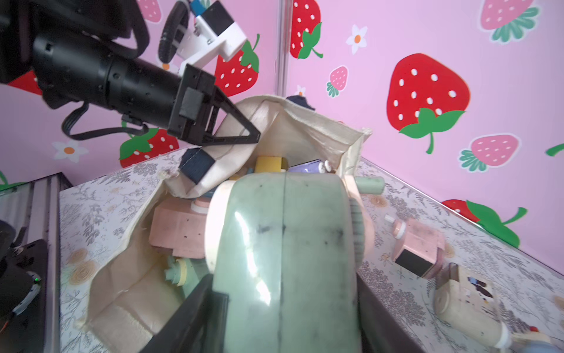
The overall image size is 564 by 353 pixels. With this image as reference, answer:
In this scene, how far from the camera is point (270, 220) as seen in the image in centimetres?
7.1

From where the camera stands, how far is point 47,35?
16.0 cm

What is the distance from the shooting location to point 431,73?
45.3cm

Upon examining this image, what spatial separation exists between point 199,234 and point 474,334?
0.408 metres

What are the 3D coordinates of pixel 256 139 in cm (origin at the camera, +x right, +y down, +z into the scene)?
(-3.0, -4.3, 26.5)

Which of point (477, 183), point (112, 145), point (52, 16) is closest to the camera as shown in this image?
point (52, 16)

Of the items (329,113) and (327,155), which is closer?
(327,155)

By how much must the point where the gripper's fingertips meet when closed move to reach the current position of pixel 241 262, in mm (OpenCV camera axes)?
(-13, -22, -27)

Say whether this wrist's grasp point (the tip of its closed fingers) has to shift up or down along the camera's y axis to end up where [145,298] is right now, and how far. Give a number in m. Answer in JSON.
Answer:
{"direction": "down", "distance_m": 0.088}

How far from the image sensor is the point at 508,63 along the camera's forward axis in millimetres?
370

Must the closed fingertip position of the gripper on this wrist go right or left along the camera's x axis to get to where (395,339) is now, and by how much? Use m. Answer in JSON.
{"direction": "right", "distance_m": 0.035}

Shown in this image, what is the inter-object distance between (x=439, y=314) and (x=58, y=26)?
1.801 ft

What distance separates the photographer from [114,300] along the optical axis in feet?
0.680

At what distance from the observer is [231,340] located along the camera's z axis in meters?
0.062

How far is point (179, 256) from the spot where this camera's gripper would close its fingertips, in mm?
234

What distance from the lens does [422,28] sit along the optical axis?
0.438 m

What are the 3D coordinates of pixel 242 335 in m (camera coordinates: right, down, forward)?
(-0.011, 0.047, 0.062)

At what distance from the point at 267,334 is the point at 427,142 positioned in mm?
598

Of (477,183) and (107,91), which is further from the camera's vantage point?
(477,183)

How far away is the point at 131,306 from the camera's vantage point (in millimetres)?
217

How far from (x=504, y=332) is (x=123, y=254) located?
0.485 metres

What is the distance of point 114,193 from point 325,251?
1.902 ft

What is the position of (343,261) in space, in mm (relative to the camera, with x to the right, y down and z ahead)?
(22, 28, 67)

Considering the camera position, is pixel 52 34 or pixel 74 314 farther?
pixel 74 314

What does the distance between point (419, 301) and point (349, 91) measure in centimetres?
52.6

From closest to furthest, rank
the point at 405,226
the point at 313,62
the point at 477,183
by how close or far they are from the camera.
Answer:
the point at 405,226 < the point at 477,183 < the point at 313,62

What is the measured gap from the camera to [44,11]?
150 millimetres
